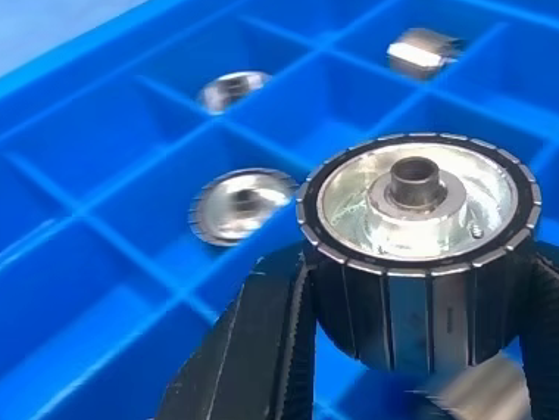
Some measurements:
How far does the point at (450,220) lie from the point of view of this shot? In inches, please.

Roughly 3 in.

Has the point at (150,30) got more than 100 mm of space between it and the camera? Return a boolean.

true

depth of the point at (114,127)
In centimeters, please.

Looks like 24 cm.

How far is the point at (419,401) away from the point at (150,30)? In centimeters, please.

About 17 cm, straight-line.

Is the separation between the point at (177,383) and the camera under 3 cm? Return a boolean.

false

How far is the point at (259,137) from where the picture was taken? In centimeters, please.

Maybe 21 cm.

